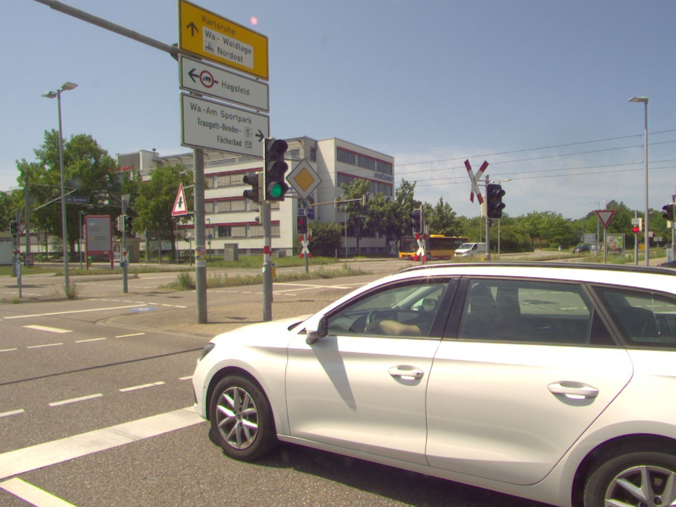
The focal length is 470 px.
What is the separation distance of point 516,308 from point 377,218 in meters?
55.2

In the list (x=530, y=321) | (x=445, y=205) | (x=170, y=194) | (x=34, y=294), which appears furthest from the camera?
(x=445, y=205)

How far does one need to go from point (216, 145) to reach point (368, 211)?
1835 inches

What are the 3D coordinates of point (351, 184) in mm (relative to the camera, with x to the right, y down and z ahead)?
(1837, -8492, 60277)

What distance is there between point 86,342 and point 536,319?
7.75m

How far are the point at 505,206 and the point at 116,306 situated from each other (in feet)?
38.1

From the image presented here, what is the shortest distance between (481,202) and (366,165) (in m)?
55.3

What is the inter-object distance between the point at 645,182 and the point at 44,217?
63654mm

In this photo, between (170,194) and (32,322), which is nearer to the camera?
(32,322)

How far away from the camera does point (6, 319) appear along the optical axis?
11.8 meters

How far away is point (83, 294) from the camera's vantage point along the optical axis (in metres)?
18.7

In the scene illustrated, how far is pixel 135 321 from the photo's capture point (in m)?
11.1

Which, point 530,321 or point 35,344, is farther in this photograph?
point 35,344

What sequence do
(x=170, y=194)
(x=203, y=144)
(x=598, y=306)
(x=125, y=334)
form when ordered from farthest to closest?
(x=170, y=194) → (x=203, y=144) → (x=125, y=334) → (x=598, y=306)

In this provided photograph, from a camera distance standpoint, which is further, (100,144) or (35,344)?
(100,144)

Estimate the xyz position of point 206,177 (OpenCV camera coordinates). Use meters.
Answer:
(-14.46, -8.12, 53.28)

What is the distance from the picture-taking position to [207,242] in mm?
63432

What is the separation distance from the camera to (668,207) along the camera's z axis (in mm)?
15241

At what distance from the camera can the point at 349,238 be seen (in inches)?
2511

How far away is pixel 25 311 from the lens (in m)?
13.1

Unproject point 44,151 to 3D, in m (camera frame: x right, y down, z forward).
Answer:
(-34.55, -11.65, 57.82)

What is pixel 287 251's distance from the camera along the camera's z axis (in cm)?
5675

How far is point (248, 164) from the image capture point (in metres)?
59.7
